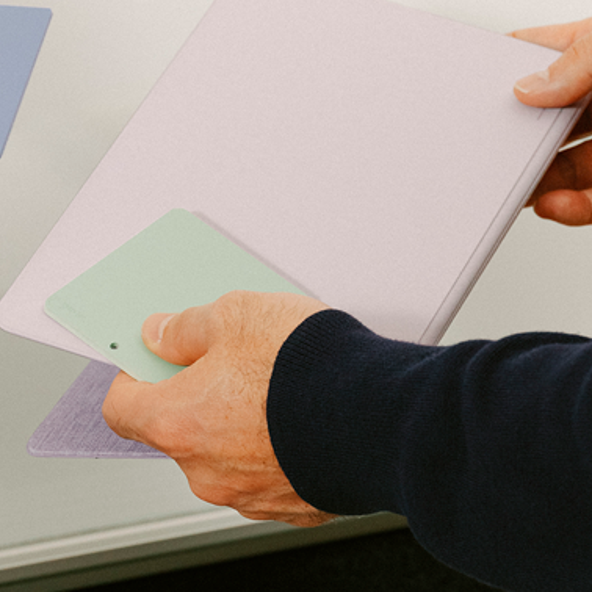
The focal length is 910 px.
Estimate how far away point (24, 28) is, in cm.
50.6
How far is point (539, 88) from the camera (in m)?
0.440
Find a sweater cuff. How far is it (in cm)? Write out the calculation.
Pixel: (337, 414)
Edge pixels: (331, 310), (343, 512)
Apparent size = sqrt((343 - 331)**2 + (512 - 310)**2) = 202 px
Physical size ~ 8.3 cm
Distance = focal length * physical size / apparent size = 910 * 8.3 / 202 = 37.4 cm
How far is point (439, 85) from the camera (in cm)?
45.5
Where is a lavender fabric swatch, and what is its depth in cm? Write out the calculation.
Pixel: (85, 423)
Edge pixels: (41, 423), (166, 456)
Apparent size = sqrt((166 - 41)**2 + (456 - 423)**2) = 129 px
Physical size ~ 6.7 cm
Distance = focal length * physical size / apparent size = 910 * 6.7 / 129 = 47.3 cm
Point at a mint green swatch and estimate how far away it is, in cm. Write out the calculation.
Pixel: (157, 287)
Edge pixels: (63, 324), (241, 249)
Apparent size = sqrt((241 - 63)**2 + (324 - 249)**2) = 193 px
Physical size ~ 8.9 cm
Distance = focal length * physical size / apparent size = 910 * 8.9 / 193 = 42.0 cm
